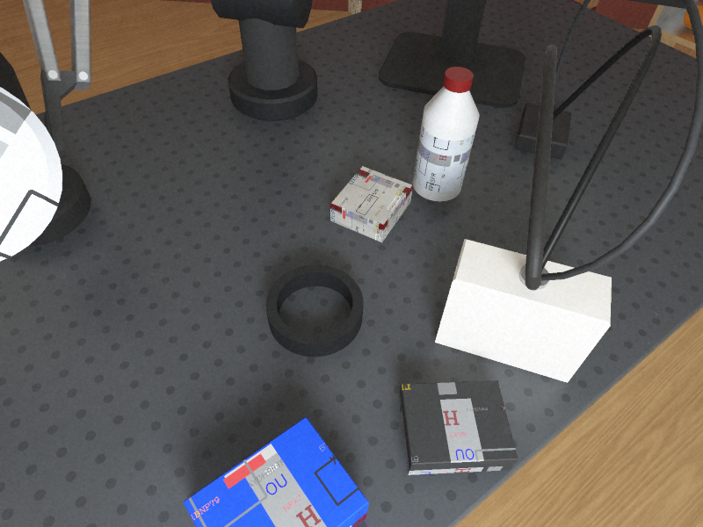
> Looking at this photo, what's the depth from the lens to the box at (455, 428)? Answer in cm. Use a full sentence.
The photo places the box at (455, 428) at a depth of 43.6 cm.
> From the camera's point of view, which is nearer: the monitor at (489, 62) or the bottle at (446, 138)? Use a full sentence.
In the depth comparison of the monitor at (489, 62) and the bottle at (446, 138), the closer one is the bottle.
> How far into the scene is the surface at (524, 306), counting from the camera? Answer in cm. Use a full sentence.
From the lens, the surface at (524, 306) is about 43.5 cm away.
